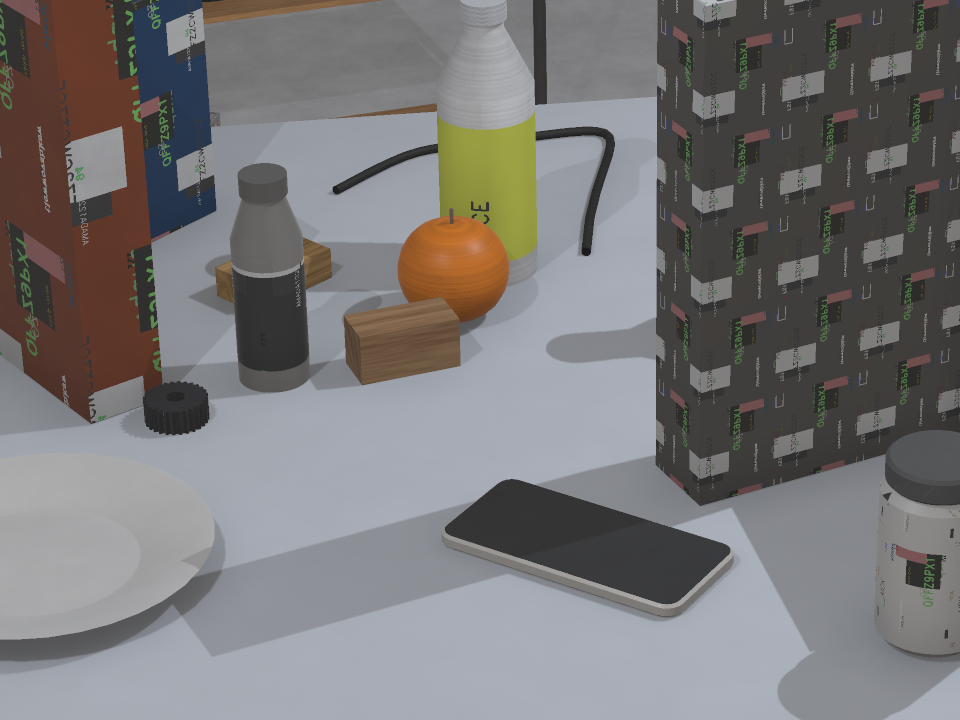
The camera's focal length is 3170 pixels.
Query: How far is the bottle at x=489, y=134 located from the block at x=402, y=340? In cm, please. Round it. Spell it out.
Result: Sixteen centimetres
Query: If you stretched a string from the gear at x=176, y=408 straight to the spot at pixel x=447, y=336, how long would it be? In cm, please. Round it. Spell it out.
Result: Eighteen centimetres
Query: how far away is the spot at pixel x=672, y=695 from the camera in this shot
In cm, please. Round it. Spell it out.
Result: One hundred sixty-seven centimetres
Query: What is the depth value of the spot at pixel x=481, y=148? In cm, please. Round it. Spell it out.
Result: Two hundred four centimetres
Query: How far into the scene is the bottle at x=489, y=134, counting from the camera? In cm, please. Round it. Spell it out.
Result: Two hundred four centimetres
Query: The spot at pixel x=5, y=671 is less than 75 centimetres from camera, true?
Result: No
